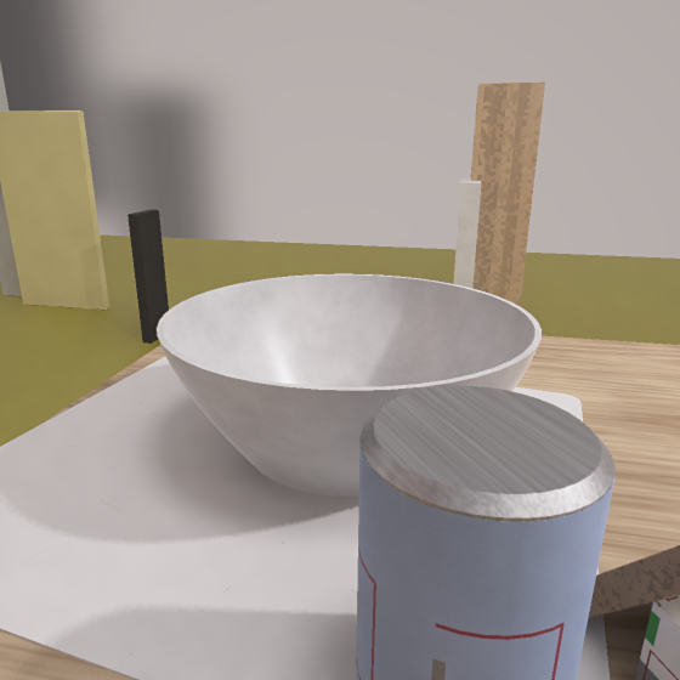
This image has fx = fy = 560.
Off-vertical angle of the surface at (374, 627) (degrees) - 0°
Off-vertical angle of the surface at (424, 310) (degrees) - 23°
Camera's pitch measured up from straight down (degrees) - 71°
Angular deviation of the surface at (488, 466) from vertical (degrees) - 90°
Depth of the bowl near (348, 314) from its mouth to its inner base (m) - 0.085 meters
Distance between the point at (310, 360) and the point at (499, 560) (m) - 0.320 meters
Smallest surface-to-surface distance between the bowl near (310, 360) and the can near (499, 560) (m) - 0.042 meters
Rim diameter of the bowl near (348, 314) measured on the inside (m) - 0.226 meters
